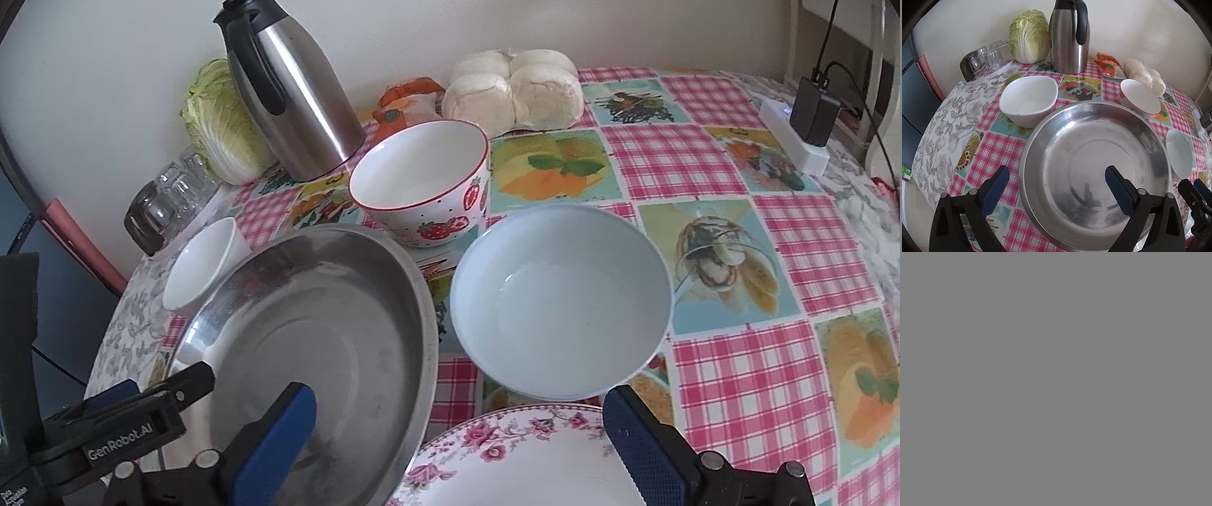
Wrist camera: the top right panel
- From where this photo was taken, how far away is the white square bowl at x=1028, y=100 in m?
- 0.274 m.
- Is point x=957, y=119 located more distant from the camera compared to the steel pan at x=1096, y=155? (Y/N)
- Y.
- Looking at this photo, what's the depth of the strawberry bowl at x=1140, y=100 in m?
- 0.245 m.
